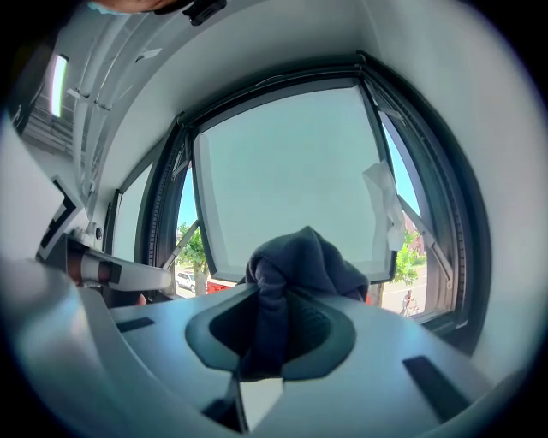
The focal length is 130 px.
### camera to the cloth at column 295, row 261 distance pls
I'd say 3.5 inches.

### camera to the spot at column 225, row 296 distance pls
I'd say 2.9 inches.

### camera to the spot at column 380, row 141 distance pls
I'd say 12.5 inches.

### camera to the spot at column 360, row 159 distance pls
I'd say 14.6 inches.

### camera to the spot at column 274, row 253 distance pls
I'd say 3.6 inches.

### camera to the spot at column 313, row 178 distance pls
I'd say 16.9 inches.

### Guess how far the spot at column 224, row 142 is from the lens.
Somewhere near 20.3 inches.

### What depth does the camera see the spot at column 345, row 149 at?
About 15.0 inches.

